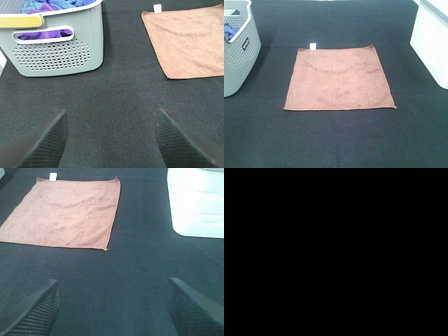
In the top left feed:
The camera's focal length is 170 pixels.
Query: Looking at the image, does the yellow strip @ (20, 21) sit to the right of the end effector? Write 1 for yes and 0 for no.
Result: 0
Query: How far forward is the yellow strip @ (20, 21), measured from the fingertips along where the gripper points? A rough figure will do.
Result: About 24 cm
